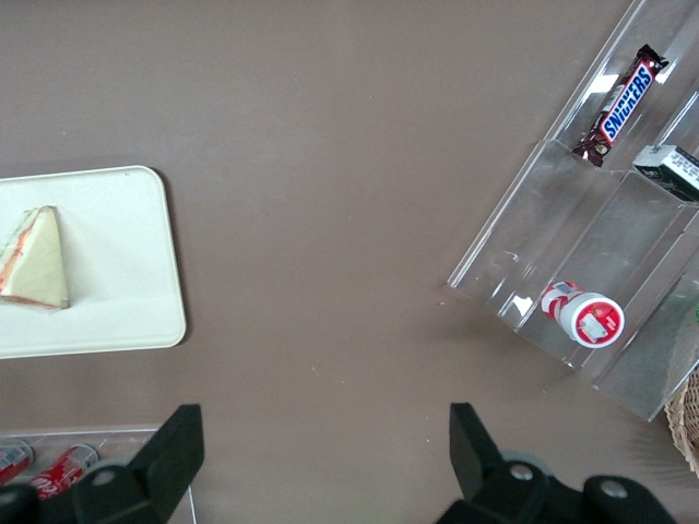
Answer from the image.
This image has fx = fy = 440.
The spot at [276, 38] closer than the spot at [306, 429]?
yes
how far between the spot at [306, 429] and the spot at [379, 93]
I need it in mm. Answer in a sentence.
The real-world distance between the spot at [306, 429] and the spot at [379, 93] is approximately 489 mm.
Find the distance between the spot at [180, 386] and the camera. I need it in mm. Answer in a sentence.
From where the picture was taken, the spot at [180, 386] is about 649 mm away.
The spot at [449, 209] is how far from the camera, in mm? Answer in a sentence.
Relative to the camera, the spot at [449, 209] sits at a depth of 582 mm.
